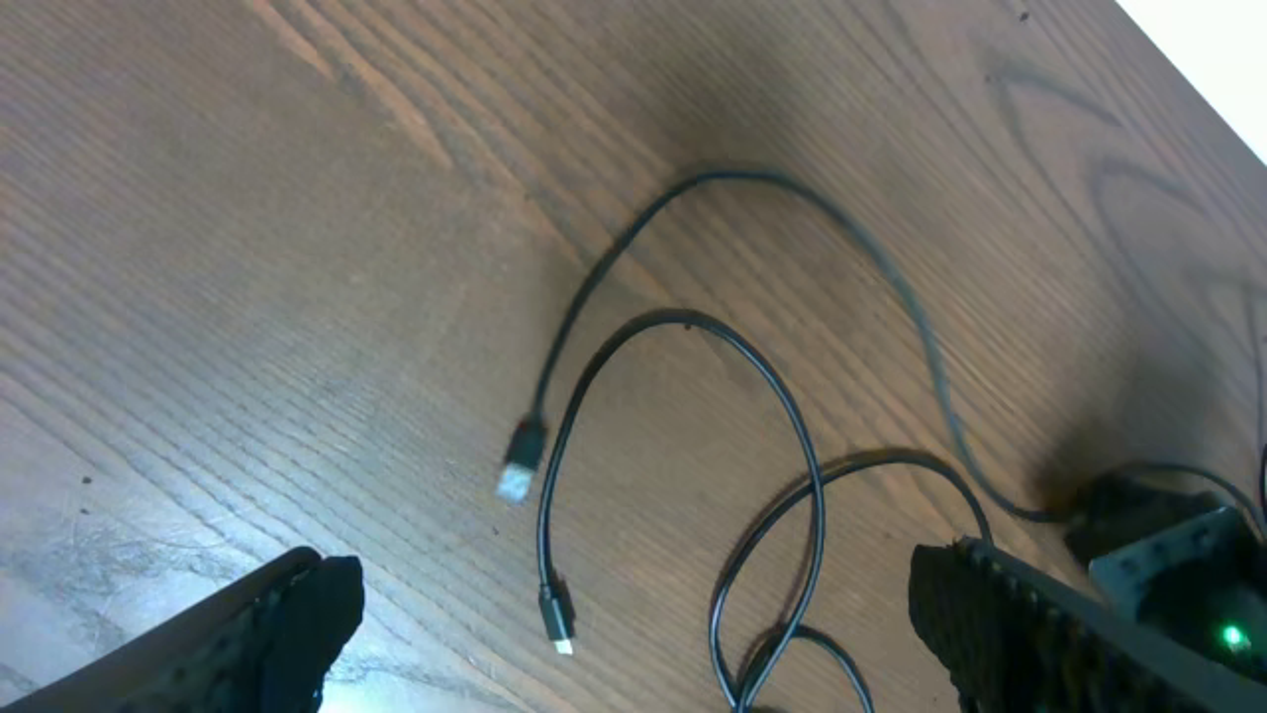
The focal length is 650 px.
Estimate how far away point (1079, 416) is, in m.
0.38
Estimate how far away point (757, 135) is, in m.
0.33
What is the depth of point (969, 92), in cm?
36.9
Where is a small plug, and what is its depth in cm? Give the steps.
Pixel: (525, 448)
Endpoints: (508, 502), (535, 419)
Size in pixels = √((535 - 508)² + (502 - 419)²) = 87 px
Actual size ≈ 3.9 cm
Depth = focal length · actual size / size in pixels = 650 · 3.9 / 87 = 29.1 cm
